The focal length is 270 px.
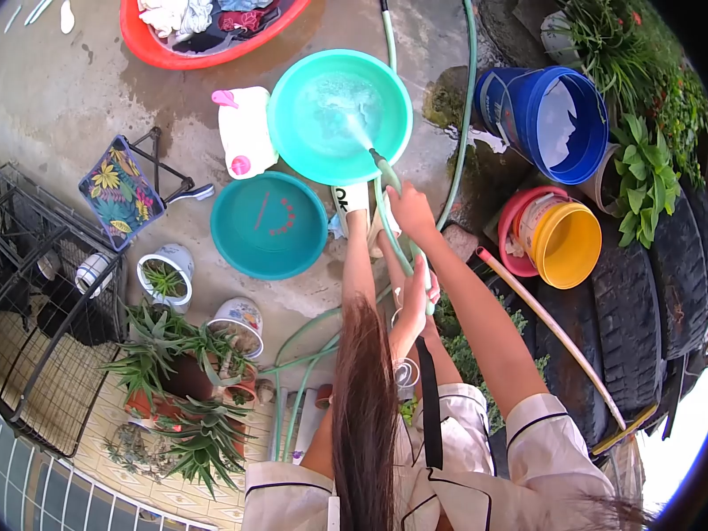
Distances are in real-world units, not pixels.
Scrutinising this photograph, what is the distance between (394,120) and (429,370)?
0.661 metres

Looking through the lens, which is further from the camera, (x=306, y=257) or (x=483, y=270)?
(x=483, y=270)

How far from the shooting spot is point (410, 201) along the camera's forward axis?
40.5 centimetres

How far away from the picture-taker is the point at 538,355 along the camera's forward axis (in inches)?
32.64

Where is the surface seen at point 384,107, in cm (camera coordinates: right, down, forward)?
(9.9, -46.6, 70.8)

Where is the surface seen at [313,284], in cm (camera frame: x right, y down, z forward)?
(-16.1, 7.6, 106.9)

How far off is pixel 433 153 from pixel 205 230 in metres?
0.848

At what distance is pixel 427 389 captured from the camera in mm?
458

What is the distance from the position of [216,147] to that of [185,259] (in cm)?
41.2

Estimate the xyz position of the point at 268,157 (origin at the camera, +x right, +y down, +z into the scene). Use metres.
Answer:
(-0.219, -0.284, 0.650)

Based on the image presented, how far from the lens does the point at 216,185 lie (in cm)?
78.9

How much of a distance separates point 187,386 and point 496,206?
1.553 meters

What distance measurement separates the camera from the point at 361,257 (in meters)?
0.767

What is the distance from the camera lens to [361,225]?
82.4 cm

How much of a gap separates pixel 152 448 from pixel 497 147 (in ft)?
7.173

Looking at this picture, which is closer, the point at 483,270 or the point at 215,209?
the point at 215,209

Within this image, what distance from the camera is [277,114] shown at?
61.2 centimetres

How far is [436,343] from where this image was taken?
23.93 inches

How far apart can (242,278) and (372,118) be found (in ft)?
2.477

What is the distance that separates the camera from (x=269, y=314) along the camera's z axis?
42.34 inches
